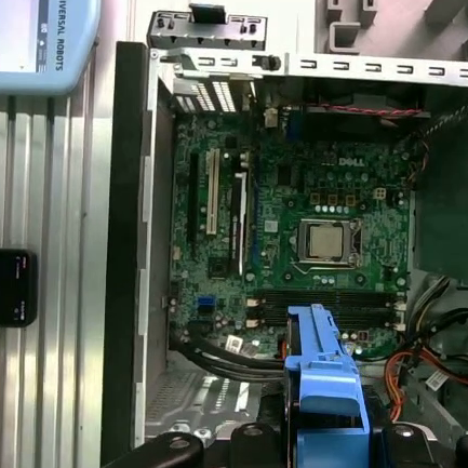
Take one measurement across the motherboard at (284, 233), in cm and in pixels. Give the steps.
Real span ≈ 24.2 cm
Opposite edges: (172, 232), (407, 236)
Span in pixels = √((407 - 172)² + (236 - 232)²) = 235 px
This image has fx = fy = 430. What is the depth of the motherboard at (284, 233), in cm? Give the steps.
Depth = focal length · real span / span in pixels = 430 · 24.2 / 235 = 44.3 cm
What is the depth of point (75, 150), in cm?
44.8
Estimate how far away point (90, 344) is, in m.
0.45
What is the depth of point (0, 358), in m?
0.44
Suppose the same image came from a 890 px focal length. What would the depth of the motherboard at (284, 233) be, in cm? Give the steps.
Depth = focal length · real span / span in pixels = 890 · 24.2 / 235 = 91.7 cm
